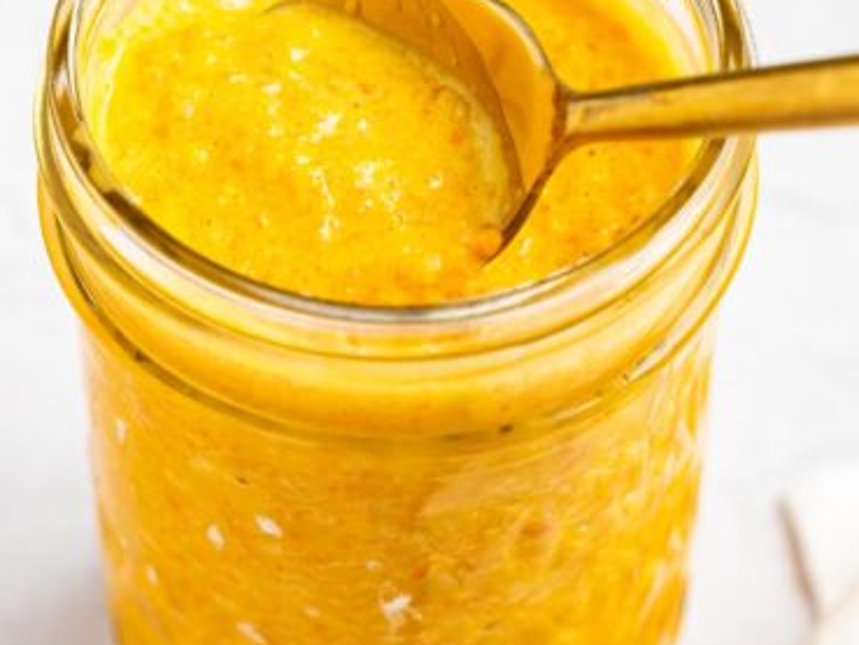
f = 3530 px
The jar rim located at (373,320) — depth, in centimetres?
32 cm

